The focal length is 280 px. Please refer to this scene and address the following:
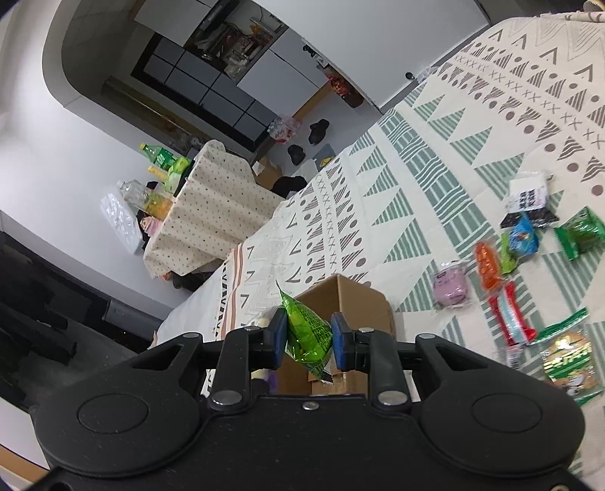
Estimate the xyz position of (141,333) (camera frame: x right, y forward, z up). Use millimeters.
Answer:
(-1527, 2133, -772)

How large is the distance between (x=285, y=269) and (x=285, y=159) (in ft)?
6.297

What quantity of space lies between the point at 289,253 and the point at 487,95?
53.0cm

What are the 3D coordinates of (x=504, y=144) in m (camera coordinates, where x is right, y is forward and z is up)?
(0.268, 0.304, 0.143)

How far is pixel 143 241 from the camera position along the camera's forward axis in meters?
1.621

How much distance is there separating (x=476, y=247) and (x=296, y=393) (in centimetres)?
29.2

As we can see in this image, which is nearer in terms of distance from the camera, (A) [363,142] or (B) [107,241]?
(A) [363,142]

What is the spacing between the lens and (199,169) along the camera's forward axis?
0.918 m

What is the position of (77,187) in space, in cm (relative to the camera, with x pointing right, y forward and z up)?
(-158.3, 139.7, 41.6)

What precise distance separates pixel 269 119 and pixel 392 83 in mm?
2098

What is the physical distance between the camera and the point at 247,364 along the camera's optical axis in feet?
0.236

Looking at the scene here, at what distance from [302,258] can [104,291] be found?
1654mm

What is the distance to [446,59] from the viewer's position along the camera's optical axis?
113.5cm

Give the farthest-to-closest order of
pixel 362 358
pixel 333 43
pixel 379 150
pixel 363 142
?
pixel 333 43, pixel 363 142, pixel 379 150, pixel 362 358

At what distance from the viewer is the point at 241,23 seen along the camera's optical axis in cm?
219.2

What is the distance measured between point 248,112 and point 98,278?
2.492 m

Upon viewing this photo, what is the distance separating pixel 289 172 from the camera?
2.136 meters

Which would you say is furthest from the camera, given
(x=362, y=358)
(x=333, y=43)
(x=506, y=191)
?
(x=333, y=43)

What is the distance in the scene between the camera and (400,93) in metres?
1.345

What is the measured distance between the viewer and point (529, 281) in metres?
0.216

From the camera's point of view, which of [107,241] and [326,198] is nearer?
[326,198]

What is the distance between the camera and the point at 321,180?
0.671 metres

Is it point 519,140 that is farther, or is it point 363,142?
point 363,142
